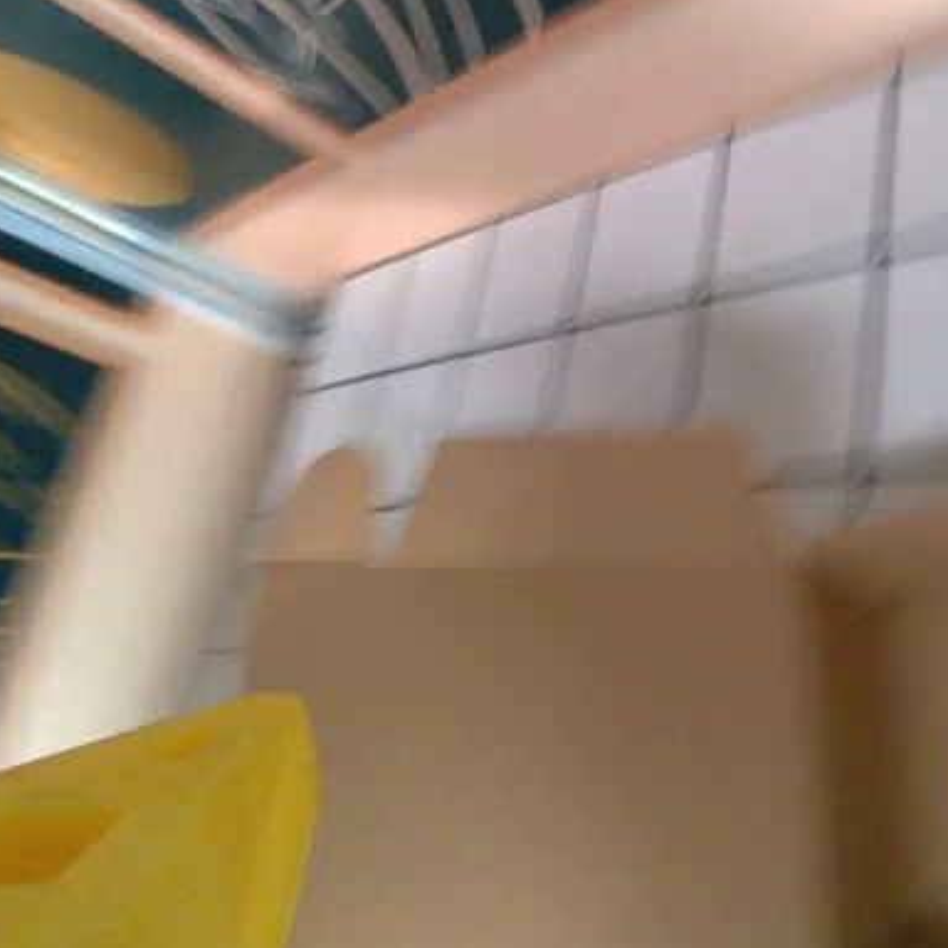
vertical offset of the plain brown cardboard paper box at (x=652, y=766) from the tool axis in the tool frame?
Move 0.175 meters down.

How far away from the viewer does the plain brown cardboard paper box at (x=652, y=766) sit?
Roughly 0.309 meters from the viewpoint.

The plain brown cardboard paper box at (x=652, y=766), left of the hand or right of it?
Right, no doubt.

